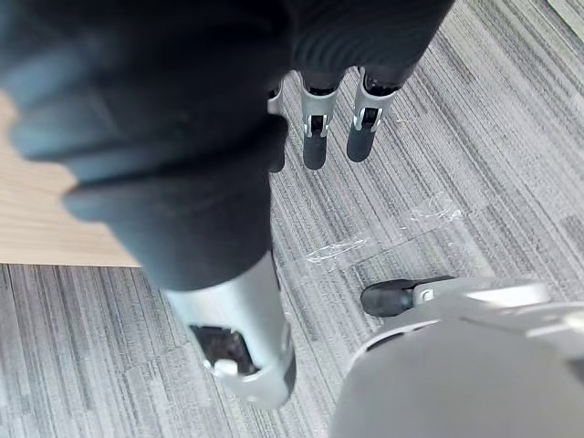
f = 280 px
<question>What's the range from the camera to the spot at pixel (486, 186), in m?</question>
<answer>Looks like 0.540 metres.</answer>
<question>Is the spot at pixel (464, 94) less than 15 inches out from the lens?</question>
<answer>No.</answer>
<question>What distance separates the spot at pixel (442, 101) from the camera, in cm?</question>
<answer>I'd estimate 58.5 centimetres.</answer>
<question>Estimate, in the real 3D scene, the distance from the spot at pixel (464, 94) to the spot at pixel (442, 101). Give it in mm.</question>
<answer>Just about 44 millimetres.</answer>
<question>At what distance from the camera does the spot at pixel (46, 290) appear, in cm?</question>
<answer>It's about 83.6 centimetres away.</answer>
